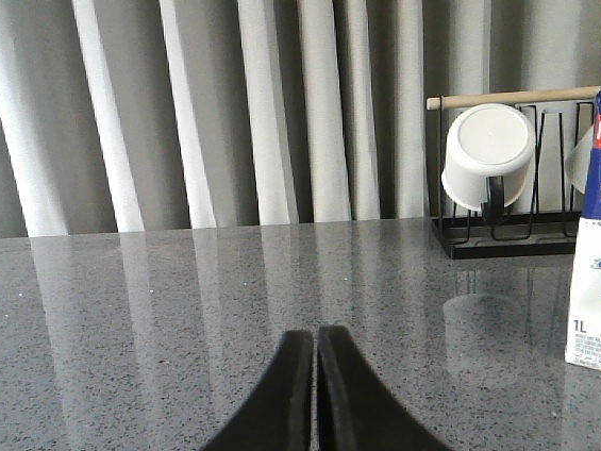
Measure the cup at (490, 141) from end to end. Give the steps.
Physical size: about 11.8 cm
Edges: (473, 209), (500, 104)
Size in the image = sqrt((500 - 473)^2 + (209 - 104)^2) = 108 px
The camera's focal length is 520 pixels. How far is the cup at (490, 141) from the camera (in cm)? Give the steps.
Distance = focal length * physical size / size in the image = 520 * 11.8 / 108 = 56.8 cm
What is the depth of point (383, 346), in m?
0.42
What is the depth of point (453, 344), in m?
0.41
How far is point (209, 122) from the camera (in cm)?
76.8
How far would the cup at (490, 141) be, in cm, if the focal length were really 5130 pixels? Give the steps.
Distance = focal length * physical size / size in the image = 5130 * 11.8 / 108 = 560.5 cm
